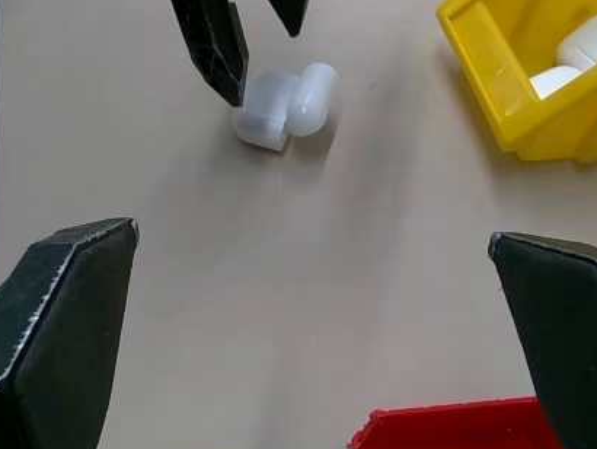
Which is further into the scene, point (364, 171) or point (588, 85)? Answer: Point (364, 171).
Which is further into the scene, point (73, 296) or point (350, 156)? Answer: Point (350, 156).
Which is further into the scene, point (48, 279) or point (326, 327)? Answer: Point (326, 327).
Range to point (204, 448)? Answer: 21.6 cm.
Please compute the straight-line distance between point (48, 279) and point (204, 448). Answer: 16.8 cm.
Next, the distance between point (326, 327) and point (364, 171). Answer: 9.3 cm.
